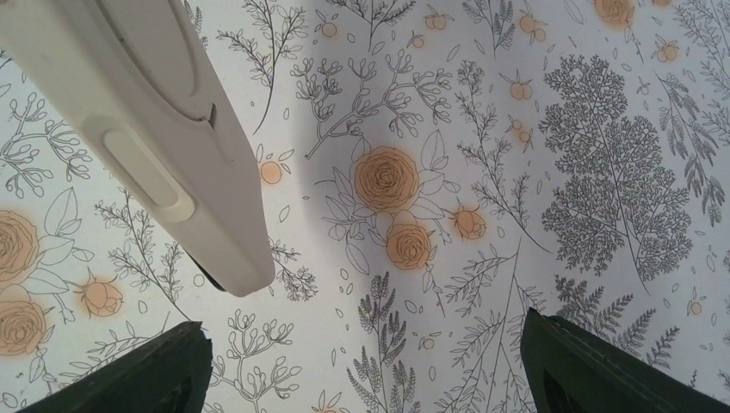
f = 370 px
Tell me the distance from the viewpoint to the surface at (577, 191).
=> About 233 mm.
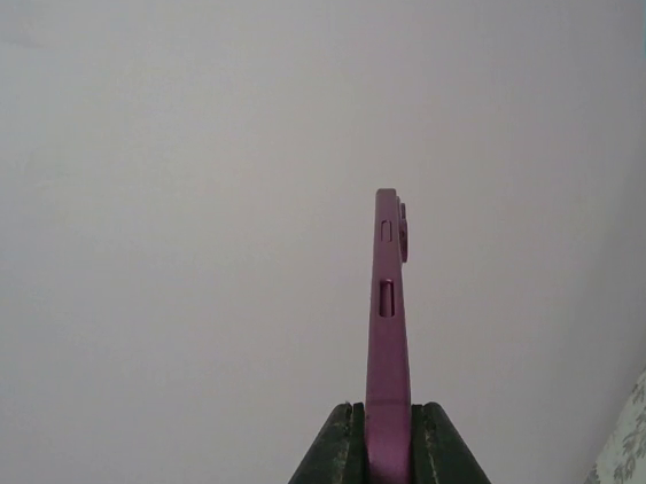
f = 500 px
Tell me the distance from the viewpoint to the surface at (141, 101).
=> About 506 mm.
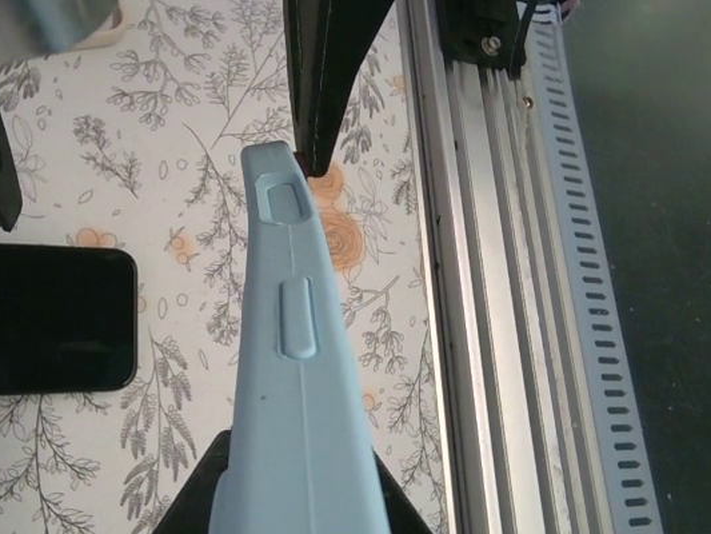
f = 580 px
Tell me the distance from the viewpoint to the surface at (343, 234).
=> About 351 mm.
